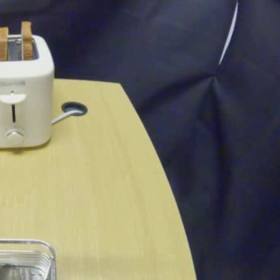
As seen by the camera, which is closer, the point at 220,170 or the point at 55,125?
the point at 55,125

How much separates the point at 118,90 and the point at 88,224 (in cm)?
43.6

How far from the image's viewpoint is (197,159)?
38.91 inches

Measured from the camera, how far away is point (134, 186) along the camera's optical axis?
1.441 feet

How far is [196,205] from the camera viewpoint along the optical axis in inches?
38.25

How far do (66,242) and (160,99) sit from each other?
69.8 centimetres

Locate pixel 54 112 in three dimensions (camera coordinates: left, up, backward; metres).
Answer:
(0.171, 0.066, -0.531)

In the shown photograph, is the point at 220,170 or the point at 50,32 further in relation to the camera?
the point at 220,170

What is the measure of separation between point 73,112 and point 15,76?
0.224 meters

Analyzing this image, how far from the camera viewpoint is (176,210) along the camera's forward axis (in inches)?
16.89

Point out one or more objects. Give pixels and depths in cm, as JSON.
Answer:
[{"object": "toaster", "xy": [12, 102], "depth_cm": 33.6}]

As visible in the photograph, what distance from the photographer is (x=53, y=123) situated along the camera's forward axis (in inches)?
19.73

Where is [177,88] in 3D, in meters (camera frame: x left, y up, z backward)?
(-0.144, 0.205, -0.902)

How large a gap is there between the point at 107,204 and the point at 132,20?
61.7cm

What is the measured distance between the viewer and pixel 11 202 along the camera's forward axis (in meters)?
0.337

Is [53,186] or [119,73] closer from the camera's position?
[53,186]

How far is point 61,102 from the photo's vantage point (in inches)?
22.53

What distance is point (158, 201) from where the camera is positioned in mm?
432
